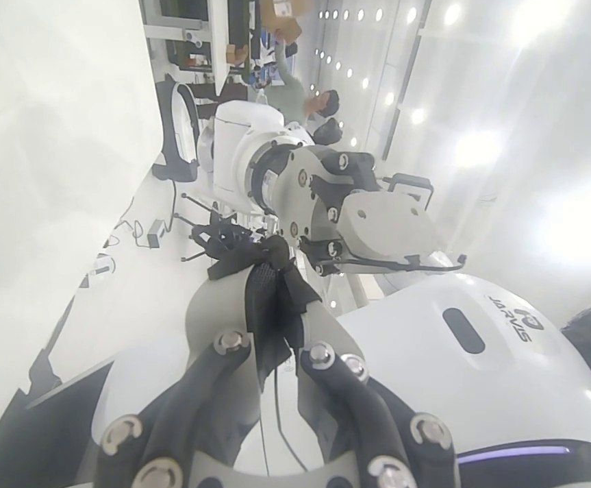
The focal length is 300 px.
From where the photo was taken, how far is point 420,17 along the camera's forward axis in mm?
5344

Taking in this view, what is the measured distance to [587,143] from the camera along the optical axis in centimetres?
368.8

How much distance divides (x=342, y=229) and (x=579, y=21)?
17.374 ft

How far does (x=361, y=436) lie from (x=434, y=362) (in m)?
0.351

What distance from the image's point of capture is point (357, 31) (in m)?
6.409

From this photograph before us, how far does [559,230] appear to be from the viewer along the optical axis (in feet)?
12.597

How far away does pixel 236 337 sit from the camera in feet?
0.291

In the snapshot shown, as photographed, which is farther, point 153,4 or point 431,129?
point 431,129

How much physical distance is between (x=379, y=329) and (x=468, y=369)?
0.379 ft

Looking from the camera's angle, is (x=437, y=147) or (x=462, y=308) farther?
(x=437, y=147)

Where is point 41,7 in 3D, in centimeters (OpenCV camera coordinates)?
(-26.1, -23.8, 33.0)

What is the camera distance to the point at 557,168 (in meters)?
3.905

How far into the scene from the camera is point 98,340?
159.6 centimetres

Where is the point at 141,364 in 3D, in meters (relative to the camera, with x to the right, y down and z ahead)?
(-0.215, 0.171, 0.399)

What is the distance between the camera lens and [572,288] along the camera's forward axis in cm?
369.9

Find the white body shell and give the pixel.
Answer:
(410,341)

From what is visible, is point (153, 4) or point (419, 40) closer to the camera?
point (153, 4)

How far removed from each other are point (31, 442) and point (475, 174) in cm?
537.7

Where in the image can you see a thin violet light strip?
(511,454)
